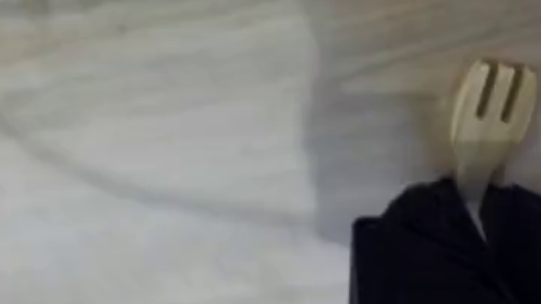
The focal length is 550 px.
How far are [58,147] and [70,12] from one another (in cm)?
5.0

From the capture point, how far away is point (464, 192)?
0.650 ft

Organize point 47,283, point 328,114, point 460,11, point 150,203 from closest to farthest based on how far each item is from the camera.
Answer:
point 460,11 → point 328,114 → point 150,203 → point 47,283

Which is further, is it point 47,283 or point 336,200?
point 47,283

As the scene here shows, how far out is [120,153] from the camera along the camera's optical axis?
0.20 meters

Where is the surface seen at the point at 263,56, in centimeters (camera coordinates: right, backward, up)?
(-0.2, -18.0, 3.1)

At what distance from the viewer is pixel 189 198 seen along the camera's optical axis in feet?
0.69

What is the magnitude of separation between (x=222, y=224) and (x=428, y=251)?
0.09 metres

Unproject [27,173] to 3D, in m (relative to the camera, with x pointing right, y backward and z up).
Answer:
(-0.086, -0.212, -0.008)

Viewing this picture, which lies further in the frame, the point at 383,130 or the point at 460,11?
the point at 383,130

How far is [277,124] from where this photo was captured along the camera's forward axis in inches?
7.57

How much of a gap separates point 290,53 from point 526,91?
3.26 inches

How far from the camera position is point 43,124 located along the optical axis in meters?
0.20

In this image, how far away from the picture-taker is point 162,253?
22.6 centimetres

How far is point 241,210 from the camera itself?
0.21 m

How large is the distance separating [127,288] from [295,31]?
5.18 inches

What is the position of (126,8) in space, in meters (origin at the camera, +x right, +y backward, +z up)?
(-0.043, -0.177, 0.044)

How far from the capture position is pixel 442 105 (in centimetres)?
18.4

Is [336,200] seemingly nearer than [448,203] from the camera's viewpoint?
No

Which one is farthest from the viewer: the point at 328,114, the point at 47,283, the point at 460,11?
the point at 47,283

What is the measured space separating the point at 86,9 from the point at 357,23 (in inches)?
3.27

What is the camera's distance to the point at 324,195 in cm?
20.6

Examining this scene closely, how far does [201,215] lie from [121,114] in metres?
0.05
